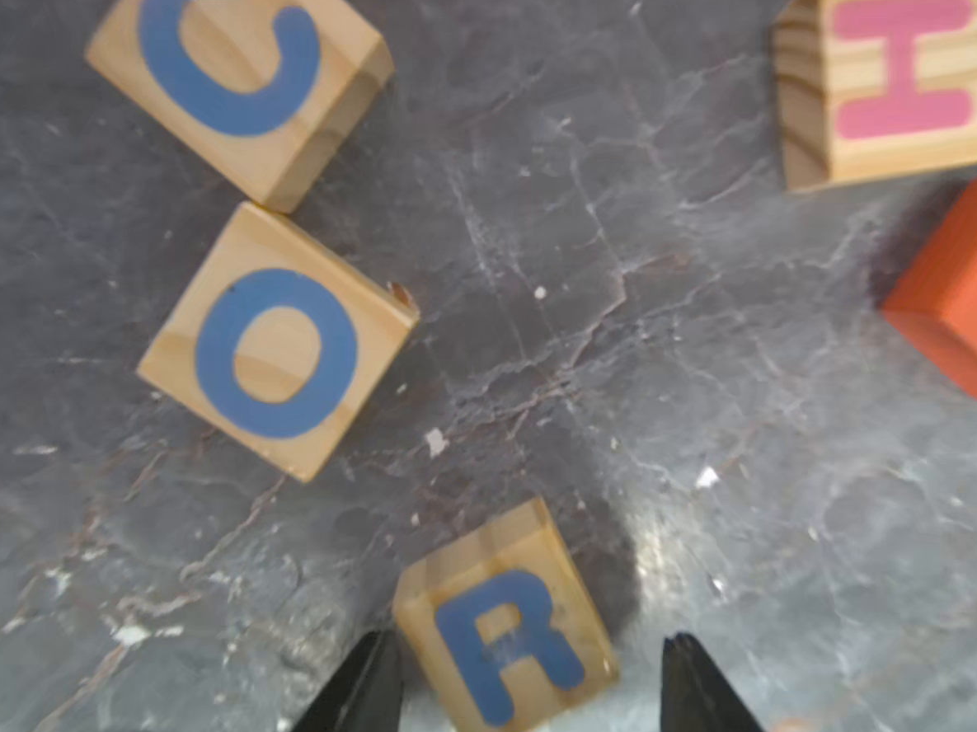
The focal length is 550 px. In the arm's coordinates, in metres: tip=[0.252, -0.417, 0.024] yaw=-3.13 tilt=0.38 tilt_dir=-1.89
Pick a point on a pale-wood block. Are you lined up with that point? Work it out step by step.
Pale-wood block: at (284, 335)
Where the gripper would land: (525, 666)
Gap right in the picture ≈ -0.036 m
Gap up in the picture ≈ 0.054 m
Picture right, in the arm's axes = (cos(yaw), sin(yaw)) = (cos(-3.13), sin(-3.13)) = (-1.000, -0.012)
Picture up, in the arm's axes = (-sin(yaw), cos(yaw)) = (0.012, -1.000)
Move = gap right × picture right + gap up × picture up = -0.036 × (-1.000, -0.012) + 0.054 × (0.012, -1.000) = (0.037, -0.054) m
Target = tip + move = (0.252, -0.417) + (0.037, -0.054) = (0.289, -0.471) m
Length of the move = √(0.037² + (-0.054)²) = 0.065 m
Lined up (within 0.02 m)? 0.065 ≥ 0.02, so no
